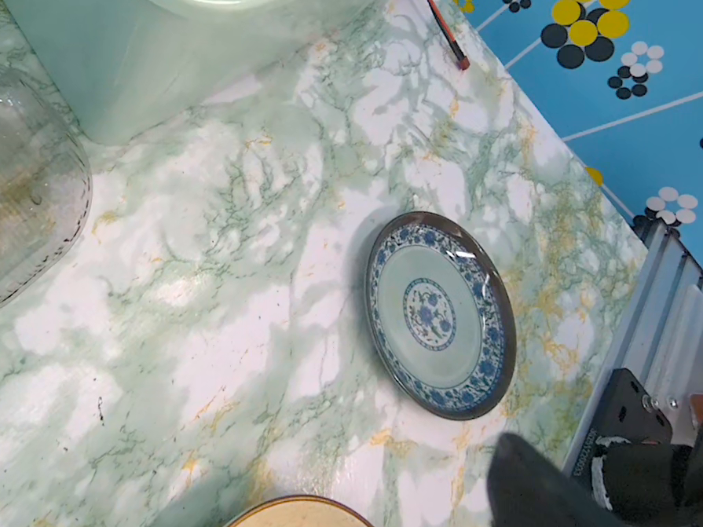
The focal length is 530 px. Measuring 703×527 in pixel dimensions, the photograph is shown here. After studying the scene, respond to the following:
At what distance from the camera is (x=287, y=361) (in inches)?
15.41

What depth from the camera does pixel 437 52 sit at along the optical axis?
59.8cm

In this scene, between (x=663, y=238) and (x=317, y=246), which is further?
(x=663, y=238)

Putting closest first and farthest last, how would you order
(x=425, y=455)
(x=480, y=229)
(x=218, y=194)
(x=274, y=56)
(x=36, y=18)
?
(x=36, y=18) < (x=218, y=194) < (x=274, y=56) < (x=425, y=455) < (x=480, y=229)

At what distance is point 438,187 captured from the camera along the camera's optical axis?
0.537 m

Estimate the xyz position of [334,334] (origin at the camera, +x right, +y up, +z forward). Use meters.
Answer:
(-0.017, -0.047, 0.421)

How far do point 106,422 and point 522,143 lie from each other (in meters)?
0.514

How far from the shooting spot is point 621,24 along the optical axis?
0.624m

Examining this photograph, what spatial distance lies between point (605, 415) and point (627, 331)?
0.111 m

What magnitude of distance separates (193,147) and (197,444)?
0.635ft

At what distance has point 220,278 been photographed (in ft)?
1.223

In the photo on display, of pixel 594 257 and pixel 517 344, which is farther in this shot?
pixel 594 257

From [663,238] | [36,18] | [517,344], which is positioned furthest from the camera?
[663,238]

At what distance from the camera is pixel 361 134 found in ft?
1.618

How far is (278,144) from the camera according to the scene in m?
0.434

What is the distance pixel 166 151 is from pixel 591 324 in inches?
17.72

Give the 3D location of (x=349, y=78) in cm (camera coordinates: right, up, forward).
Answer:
(-0.3, 16.8, 50.4)

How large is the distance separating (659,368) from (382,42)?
1.356 ft

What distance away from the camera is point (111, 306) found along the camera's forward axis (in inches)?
12.59

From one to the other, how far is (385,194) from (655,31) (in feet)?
1.155

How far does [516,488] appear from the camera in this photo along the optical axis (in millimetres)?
103

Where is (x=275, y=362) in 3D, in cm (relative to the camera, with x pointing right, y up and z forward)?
(-5.6, -6.3, 38.4)
